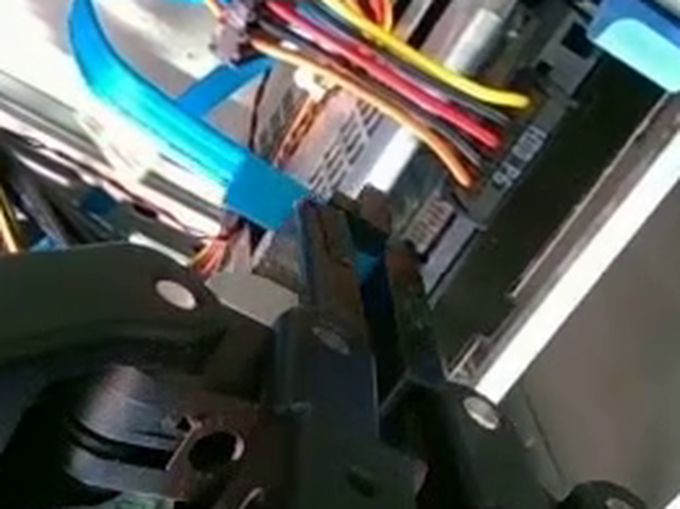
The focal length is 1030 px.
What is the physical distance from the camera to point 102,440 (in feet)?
0.355

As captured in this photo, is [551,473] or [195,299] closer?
[195,299]

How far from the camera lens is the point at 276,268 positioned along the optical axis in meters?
0.146

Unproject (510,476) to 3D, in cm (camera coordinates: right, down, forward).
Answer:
(1.9, 2.5, 11.8)

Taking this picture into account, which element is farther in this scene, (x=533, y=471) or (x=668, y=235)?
(x=668, y=235)

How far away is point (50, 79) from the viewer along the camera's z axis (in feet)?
1.031

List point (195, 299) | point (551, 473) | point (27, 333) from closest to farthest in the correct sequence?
point (27, 333)
point (195, 299)
point (551, 473)

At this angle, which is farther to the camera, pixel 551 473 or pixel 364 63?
pixel 551 473

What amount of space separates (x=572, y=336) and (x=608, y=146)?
0.129 m

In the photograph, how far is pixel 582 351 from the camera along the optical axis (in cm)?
28.8

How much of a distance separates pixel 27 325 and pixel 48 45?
0.765 feet

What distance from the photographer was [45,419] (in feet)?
0.347

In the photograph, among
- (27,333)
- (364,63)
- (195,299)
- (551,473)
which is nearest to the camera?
(27,333)

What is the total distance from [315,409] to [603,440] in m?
0.172

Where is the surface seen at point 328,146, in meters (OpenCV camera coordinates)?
(-0.003, -0.023, 0.224)

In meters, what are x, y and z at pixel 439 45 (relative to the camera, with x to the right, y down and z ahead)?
(0.017, -0.036, 0.183)

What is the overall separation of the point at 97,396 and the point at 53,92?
0.748ft

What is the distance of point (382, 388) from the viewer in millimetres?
133

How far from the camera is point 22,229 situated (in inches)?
10.53

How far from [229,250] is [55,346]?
16.0 cm

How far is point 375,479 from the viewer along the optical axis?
9.6 centimetres

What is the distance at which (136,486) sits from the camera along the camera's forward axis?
0.110 m

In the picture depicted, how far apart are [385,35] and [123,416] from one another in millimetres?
79
